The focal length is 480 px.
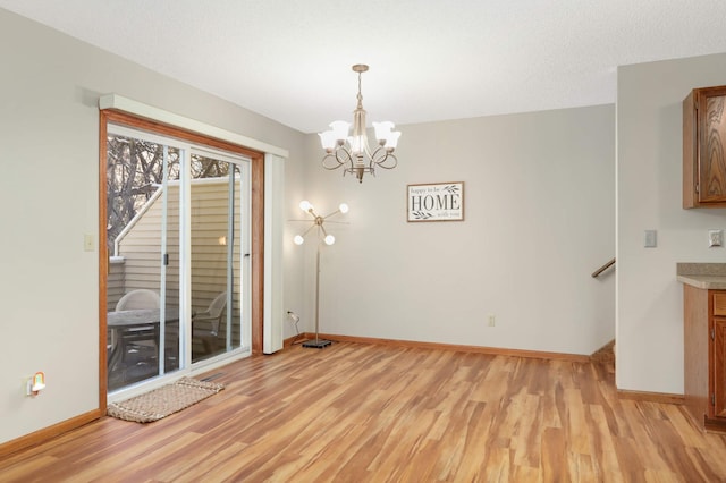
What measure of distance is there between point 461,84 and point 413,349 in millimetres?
2718

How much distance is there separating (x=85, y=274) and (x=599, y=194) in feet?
14.1

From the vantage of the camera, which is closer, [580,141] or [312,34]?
[312,34]

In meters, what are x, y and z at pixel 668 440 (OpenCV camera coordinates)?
(1.75, 1.14, 2.72)

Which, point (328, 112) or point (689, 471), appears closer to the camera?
point (689, 471)

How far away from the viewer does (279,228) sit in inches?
198

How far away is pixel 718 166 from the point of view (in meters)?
3.03

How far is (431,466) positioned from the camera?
241cm

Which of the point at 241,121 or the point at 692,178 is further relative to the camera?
the point at 241,121

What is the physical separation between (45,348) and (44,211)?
0.81 meters

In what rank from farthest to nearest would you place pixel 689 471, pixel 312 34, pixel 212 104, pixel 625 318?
pixel 212 104 > pixel 625 318 > pixel 312 34 > pixel 689 471

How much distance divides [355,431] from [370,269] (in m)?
2.63

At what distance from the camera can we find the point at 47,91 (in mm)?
2811

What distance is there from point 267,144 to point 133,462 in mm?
3126

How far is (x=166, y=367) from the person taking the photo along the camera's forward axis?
3875mm

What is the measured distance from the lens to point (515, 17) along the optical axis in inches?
106

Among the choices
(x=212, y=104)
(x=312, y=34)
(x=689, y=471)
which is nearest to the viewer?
(x=689, y=471)

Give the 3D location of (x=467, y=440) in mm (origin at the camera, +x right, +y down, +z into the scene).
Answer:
(602, 1142, 2729)

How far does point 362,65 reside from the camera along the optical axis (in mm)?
3410

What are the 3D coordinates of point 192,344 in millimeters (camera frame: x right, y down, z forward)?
(-1490, 896, 4152)

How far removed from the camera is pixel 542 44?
10.1ft

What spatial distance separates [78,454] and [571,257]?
416 cm

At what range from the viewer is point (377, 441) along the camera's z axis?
2729 mm
